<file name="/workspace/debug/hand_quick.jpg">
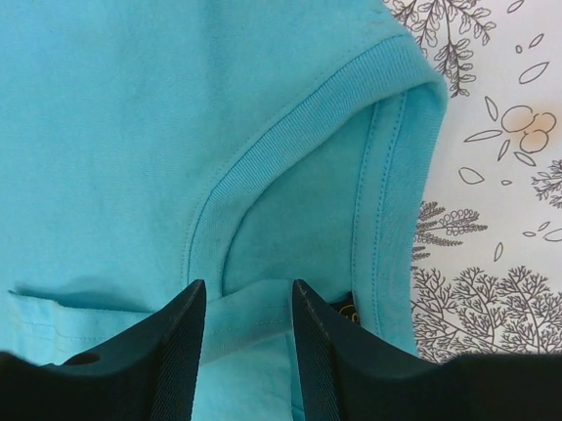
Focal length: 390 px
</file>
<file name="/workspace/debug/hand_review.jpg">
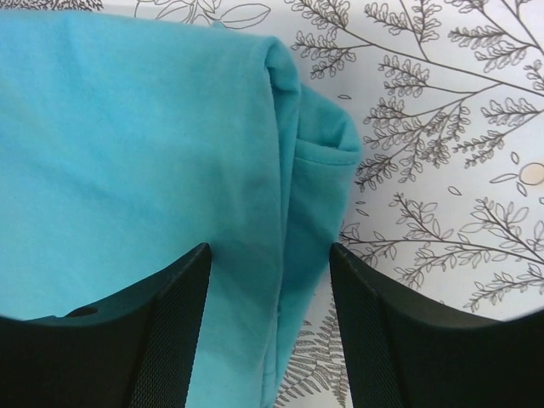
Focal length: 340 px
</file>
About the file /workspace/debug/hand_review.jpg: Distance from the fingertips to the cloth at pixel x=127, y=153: 2.9 inches.
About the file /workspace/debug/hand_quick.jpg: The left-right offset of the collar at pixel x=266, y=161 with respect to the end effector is 0.3 inches to the right.
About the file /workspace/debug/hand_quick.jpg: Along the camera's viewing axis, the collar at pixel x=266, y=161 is 5.7 inches out.
